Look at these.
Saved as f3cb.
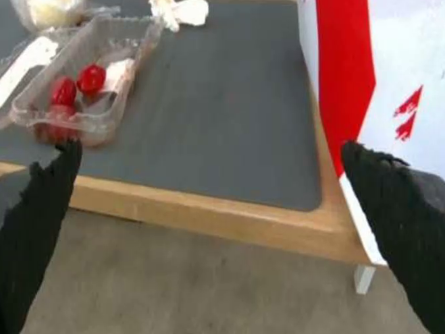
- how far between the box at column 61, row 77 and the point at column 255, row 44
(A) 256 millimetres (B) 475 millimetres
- (A)
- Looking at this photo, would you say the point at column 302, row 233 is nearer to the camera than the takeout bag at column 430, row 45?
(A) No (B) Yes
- (A)
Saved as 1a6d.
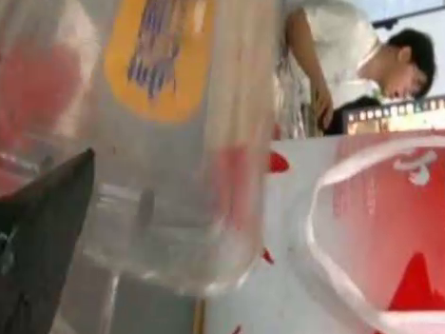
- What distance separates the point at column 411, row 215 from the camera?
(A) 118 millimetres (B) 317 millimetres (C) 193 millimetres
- (B)
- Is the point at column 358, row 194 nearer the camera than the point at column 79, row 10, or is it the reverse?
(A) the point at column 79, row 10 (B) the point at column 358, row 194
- (A)
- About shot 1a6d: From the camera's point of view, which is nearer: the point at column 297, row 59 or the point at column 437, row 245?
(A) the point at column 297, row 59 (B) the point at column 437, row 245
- (B)
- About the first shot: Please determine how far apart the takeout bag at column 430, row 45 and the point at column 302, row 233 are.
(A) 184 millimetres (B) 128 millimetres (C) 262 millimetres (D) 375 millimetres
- (B)
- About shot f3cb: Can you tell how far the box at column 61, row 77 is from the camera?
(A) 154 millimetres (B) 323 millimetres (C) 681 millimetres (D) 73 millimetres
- (B)
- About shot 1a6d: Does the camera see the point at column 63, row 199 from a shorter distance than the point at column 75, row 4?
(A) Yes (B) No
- (A)
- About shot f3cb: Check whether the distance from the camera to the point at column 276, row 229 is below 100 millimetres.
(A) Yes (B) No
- (B)
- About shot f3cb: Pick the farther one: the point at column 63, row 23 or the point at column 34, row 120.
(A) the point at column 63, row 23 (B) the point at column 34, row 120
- (A)
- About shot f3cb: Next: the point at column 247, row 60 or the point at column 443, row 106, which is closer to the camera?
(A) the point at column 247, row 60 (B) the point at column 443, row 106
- (B)
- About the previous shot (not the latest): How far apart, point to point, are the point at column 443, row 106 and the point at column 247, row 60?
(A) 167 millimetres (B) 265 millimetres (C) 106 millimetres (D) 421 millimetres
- (B)
